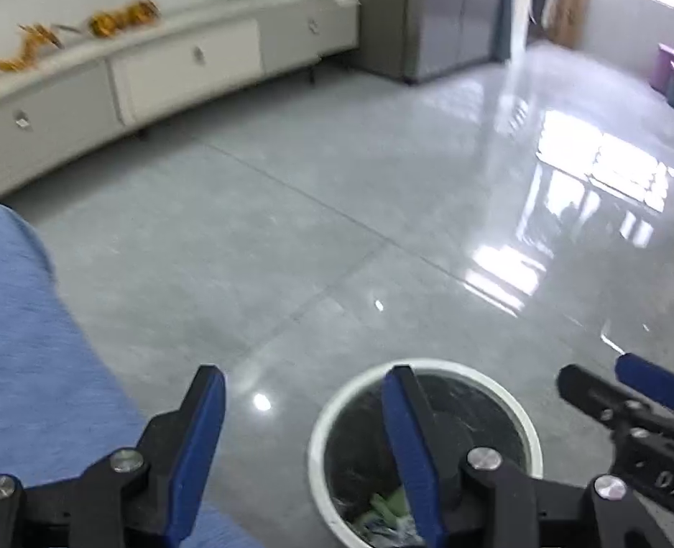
* **point-to-point distance the long white TV cabinet at <139, 79>–the white-rimmed trash bin at <526, 428>:** 1372 millimetres.
* **the surface at <667, 247> to the surface at <134, 213> dist:** 1624 millimetres.
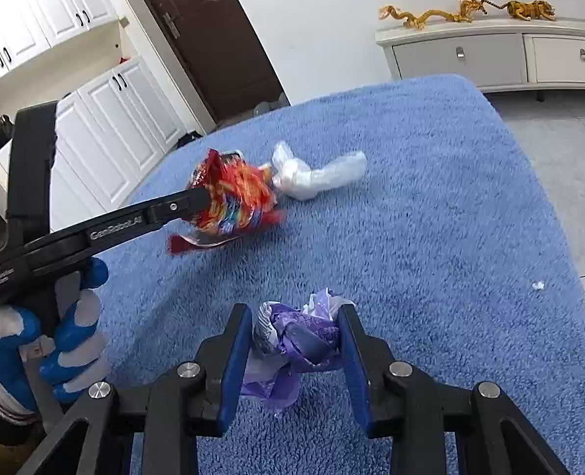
* **point-to-point distance the scrunched purple wrapper at <298, 336>–the surface at <130, 16>:** 2633 millimetres.
* **the surface at <189, 117> to the surface at <461, 69> dist:** 2051 millimetres.
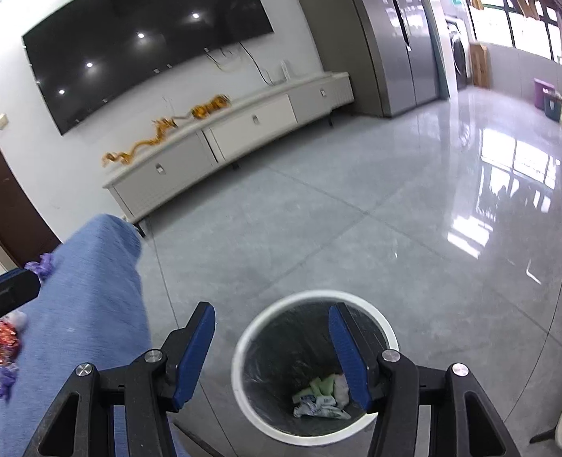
* **point-to-point distance the surface at <291, 439>–the surface at <108, 150>:** 1677 millimetres.
* **the surface at <304, 134> to the surface at <187, 234> dist:** 1116 millimetres.
